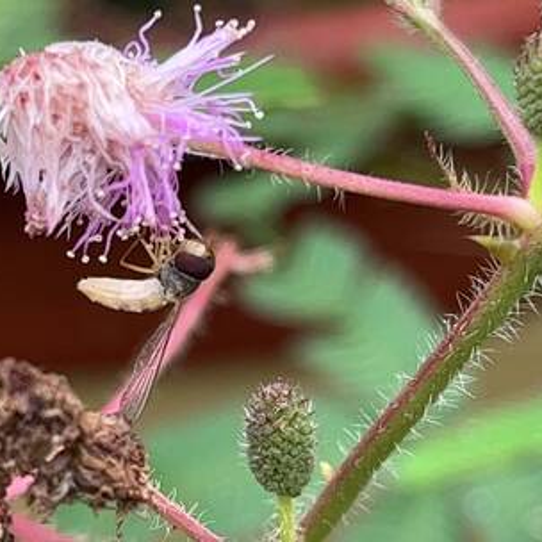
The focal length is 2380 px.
object width the pink pompom flower at (113, 131) (m): 0.013
viewer distance to the dried brown seed head at (57, 443) (m): 0.106
the pink pompom flower at (113, 131)–the fly at (147, 298) distance (m): 0.008
the fly at (147, 298) camera distance (m): 0.115
